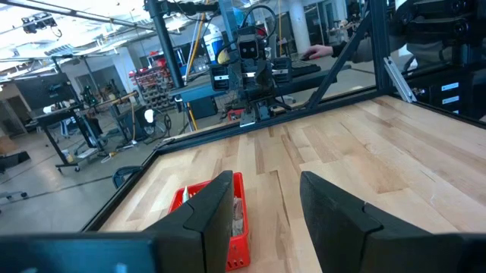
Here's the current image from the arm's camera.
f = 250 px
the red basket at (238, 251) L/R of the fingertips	left
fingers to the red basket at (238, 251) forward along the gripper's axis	0.125 meters
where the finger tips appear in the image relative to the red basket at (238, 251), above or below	above
